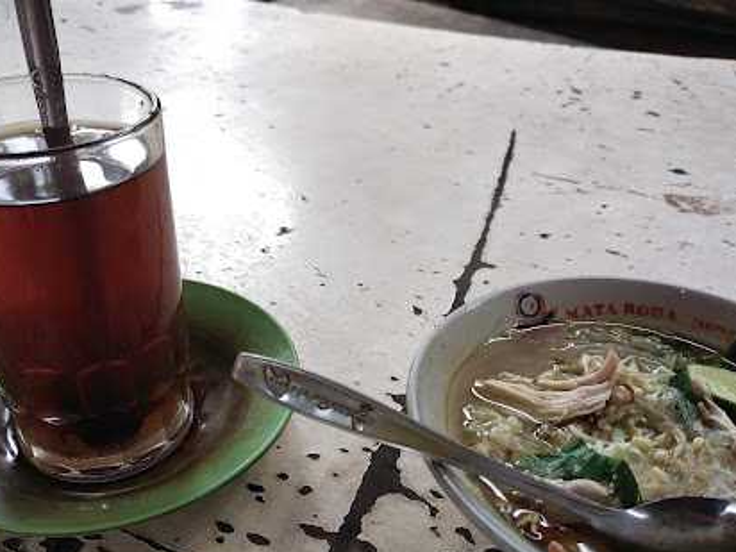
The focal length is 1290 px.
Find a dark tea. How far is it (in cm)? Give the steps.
Pixel: (72, 293)
Edges: (15, 133), (122, 440)
Apparent size = √((122 - 15)² + (440 - 133)²) = 325 px
Physical size ≈ 9.7 cm
Depth = focal length × physical size / apparent size = 1290 × 9.7 / 325 = 38.5 cm
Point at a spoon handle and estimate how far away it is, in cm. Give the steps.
Pixel: (390, 427)
Edges: (236, 363), (601, 513)
Apparent size = √((601 - 236)² + (513 - 363)²) = 395 px
Physical size ≈ 11.4 cm
Depth = focal length × physical size / apparent size = 1290 × 11.4 / 395 = 37.2 cm
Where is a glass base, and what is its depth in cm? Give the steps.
Pixel: (111, 452)
Edges: (27, 460), (192, 424)
Apparent size = √((192 - 27)² + (460 - 424)²) = 169 px
Physical size ≈ 5.2 cm
Depth = focal length × physical size / apparent size = 1290 × 5.2 / 169 = 39.7 cm
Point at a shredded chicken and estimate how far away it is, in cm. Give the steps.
Pixel: (556, 397)
Edges: (476, 388), (613, 386)
Apparent size = √((613 - 476)² + (388 - 386)²) = 137 px
Physical size ≈ 4.4 cm
Depth = focal length × physical size / apparent size = 1290 × 4.4 / 137 = 41.4 cm
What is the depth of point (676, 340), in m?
0.438
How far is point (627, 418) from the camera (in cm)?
41.5
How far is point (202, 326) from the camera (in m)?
0.461
